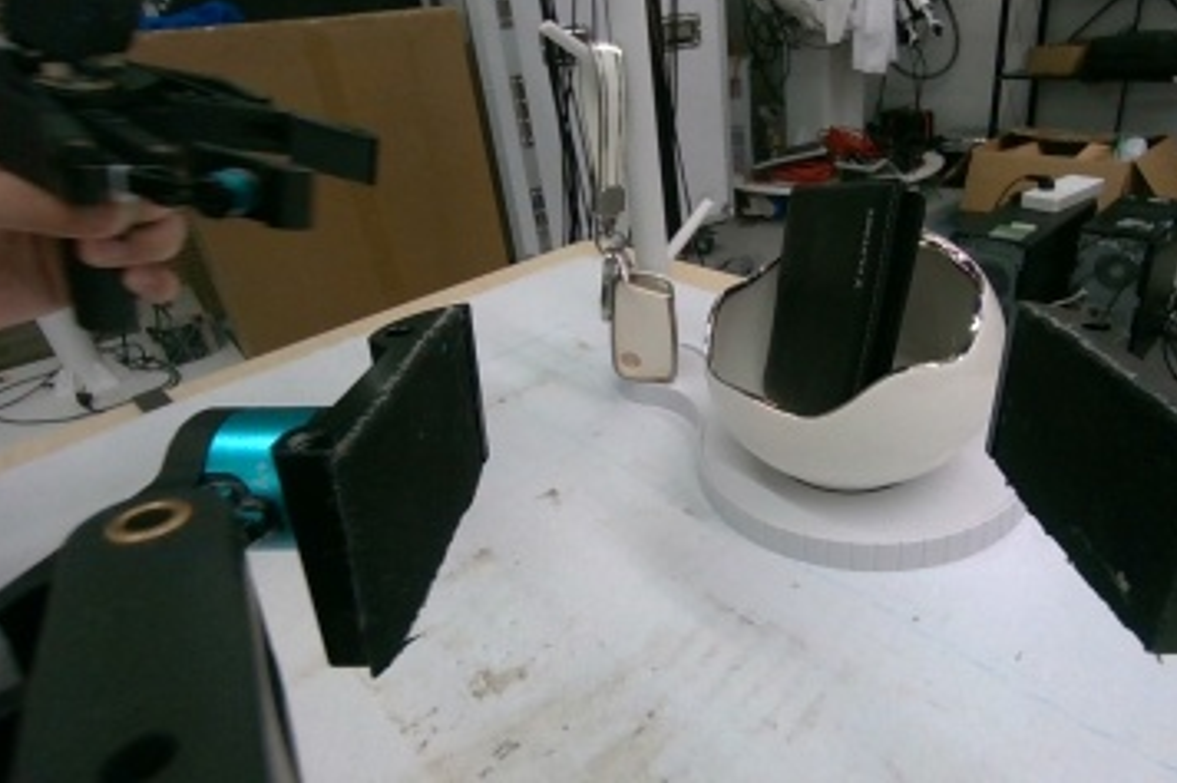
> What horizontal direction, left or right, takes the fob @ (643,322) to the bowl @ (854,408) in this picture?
Right
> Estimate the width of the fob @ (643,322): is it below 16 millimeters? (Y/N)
N
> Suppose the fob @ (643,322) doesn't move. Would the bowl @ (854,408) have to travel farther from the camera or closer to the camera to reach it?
Farther
